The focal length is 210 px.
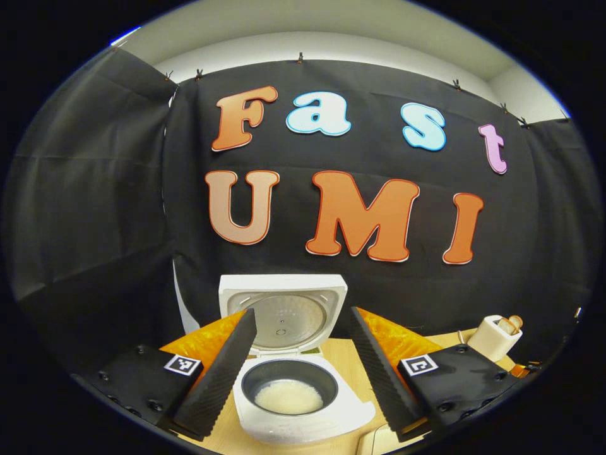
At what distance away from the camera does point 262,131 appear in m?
0.659

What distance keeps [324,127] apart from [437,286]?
0.761m

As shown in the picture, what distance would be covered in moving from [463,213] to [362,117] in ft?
1.718

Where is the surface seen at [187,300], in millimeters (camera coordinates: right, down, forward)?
(-582, 417, 835)

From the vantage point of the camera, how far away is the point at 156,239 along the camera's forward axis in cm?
68.5

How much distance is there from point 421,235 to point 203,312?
1.058 meters

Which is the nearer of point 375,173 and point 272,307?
point 272,307

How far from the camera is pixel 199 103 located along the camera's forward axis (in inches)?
27.26

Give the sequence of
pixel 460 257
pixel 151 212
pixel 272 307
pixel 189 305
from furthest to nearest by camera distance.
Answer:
pixel 189 305
pixel 151 212
pixel 460 257
pixel 272 307

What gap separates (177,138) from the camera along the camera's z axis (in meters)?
0.717

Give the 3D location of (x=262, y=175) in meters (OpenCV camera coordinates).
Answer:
(-0.139, -0.207, 0.673)

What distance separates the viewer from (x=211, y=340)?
9.3 centimetres

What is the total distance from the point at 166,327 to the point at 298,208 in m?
0.895

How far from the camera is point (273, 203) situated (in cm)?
68.0

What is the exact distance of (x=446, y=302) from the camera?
1.940ft

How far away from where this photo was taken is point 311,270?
0.684 metres

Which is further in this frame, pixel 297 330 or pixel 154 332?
pixel 154 332

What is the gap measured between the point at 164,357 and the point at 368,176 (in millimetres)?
658

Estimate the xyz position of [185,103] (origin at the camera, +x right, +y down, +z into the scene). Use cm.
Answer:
(-58.5, -71.6, 70.2)

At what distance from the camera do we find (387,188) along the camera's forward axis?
589 millimetres

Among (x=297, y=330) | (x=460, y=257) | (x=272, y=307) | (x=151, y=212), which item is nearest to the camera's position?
(x=272, y=307)

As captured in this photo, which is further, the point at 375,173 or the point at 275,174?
the point at 275,174

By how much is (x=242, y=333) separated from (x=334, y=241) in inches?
21.80
